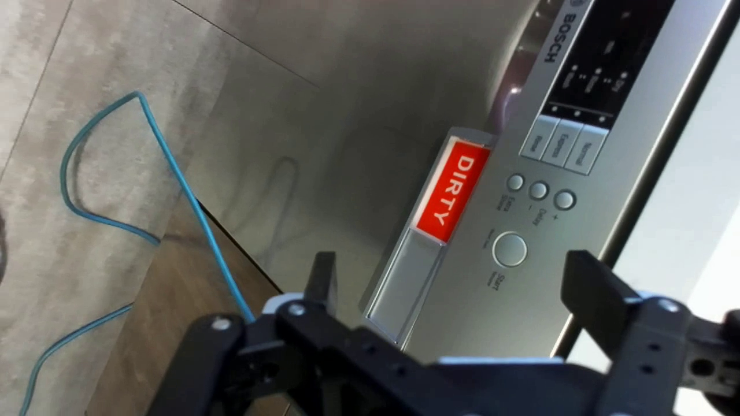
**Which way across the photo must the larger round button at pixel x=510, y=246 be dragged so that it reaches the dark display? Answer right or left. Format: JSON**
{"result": "right"}

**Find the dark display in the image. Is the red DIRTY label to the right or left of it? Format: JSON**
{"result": "left"}

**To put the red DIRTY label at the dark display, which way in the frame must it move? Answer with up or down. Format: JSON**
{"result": "up"}

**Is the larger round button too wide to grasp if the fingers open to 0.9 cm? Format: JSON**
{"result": true}

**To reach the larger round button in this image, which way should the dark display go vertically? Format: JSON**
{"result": "down"}

